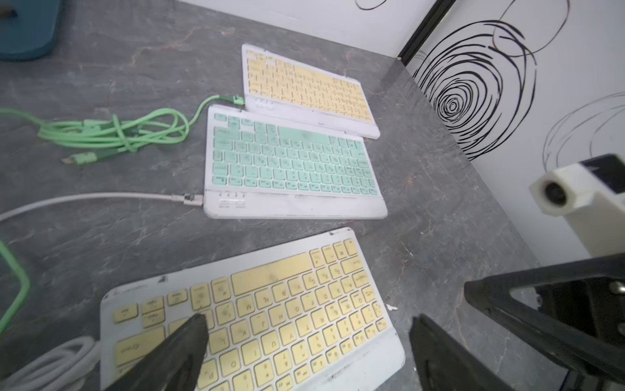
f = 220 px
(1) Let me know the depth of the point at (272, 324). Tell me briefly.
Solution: I'd say 199 millimetres.
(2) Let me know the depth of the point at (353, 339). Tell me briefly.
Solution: I'd say 220 millimetres.
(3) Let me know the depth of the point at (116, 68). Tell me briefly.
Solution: I'd say 255 millimetres.
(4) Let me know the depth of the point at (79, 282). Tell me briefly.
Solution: I'd say 162 millimetres.
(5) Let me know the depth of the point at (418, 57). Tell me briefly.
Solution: I'd say 653 millimetres.
